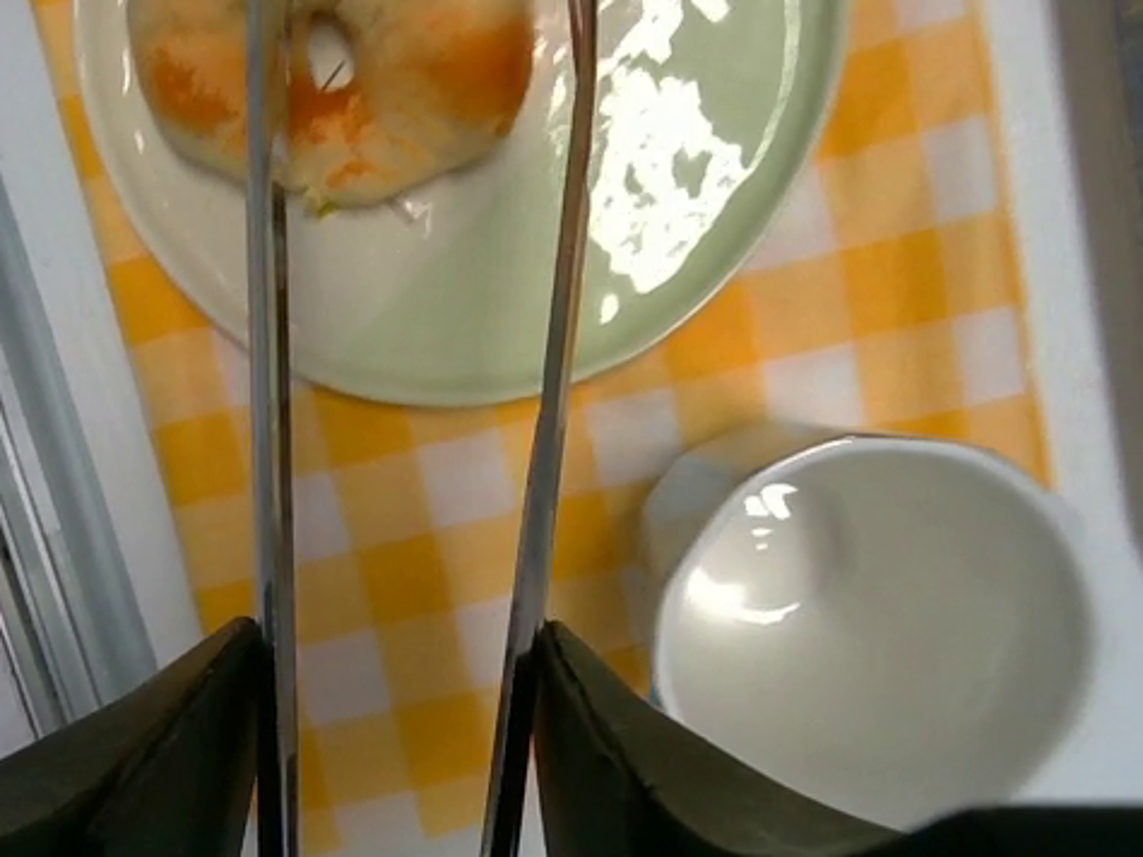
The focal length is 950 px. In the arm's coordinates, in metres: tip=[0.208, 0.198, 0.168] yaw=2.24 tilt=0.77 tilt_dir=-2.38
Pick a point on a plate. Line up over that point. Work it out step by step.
Plate: at (424, 290)
Going straight down, the gripper lands at: (459, 532)
Error right in the image: about -0.011 m
Error up in the image: about 0.072 m
Image right, in the arm's axes = (cos(yaw), sin(yaw)) = (cos(2.24), sin(2.24)) = (-0.620, 0.784)
Image up, in the arm's axes = (-sin(yaw), cos(yaw)) = (-0.784, -0.620)
Move = error right * image right + error up * image up = -0.011 * (-0.620, 0.784) + 0.072 * (-0.784, -0.620) = (-0.050, -0.053) m
Target = tip + move = (0.208, 0.198) + (-0.050, -0.053) = (0.158, 0.145) m
Distance to move = sqrt((-0.050)^2 + (-0.053)^2) = 0.073 m
Lined up to begin with (within 0.02 m)? 0.073 >= 0.02, so no
